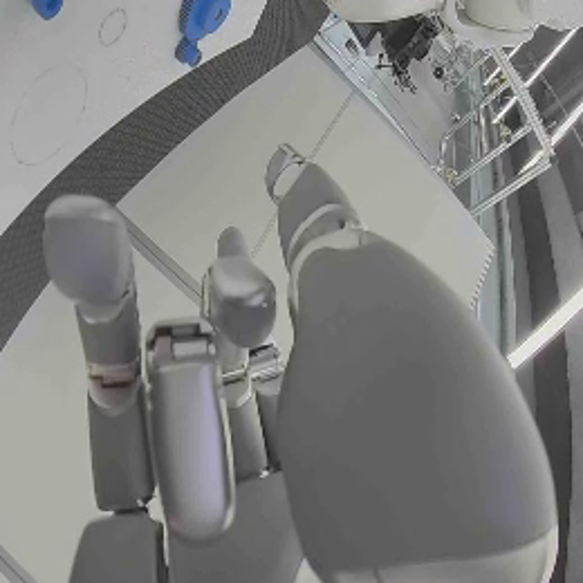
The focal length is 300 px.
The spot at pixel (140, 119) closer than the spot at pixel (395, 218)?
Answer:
yes
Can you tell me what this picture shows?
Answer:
A grey robotic hand with jointed fingers reaches over a pale surface, with blue objects at the top left and metal framework at the upper right.
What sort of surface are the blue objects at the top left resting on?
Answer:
The blue objects are on a white surface with faint round outlines.
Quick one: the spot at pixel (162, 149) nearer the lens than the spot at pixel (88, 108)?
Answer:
no
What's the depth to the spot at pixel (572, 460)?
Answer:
142.3 centimeters or so.
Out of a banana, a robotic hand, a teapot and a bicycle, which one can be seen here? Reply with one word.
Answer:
Hand
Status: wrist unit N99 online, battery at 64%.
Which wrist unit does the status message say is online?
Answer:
The wrist unit online is N99.
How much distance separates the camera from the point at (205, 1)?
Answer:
Close to 21.0 centimeters.
